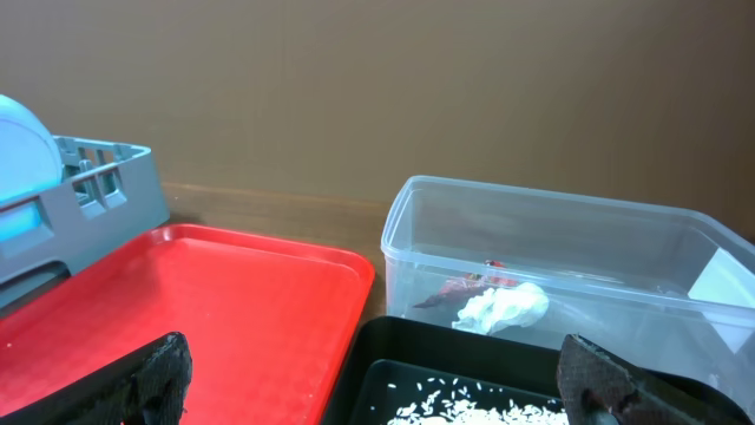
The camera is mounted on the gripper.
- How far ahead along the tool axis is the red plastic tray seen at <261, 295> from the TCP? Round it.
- around 10 inches
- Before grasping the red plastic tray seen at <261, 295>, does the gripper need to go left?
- yes
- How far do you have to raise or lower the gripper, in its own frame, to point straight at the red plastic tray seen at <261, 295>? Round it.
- down: 7 inches
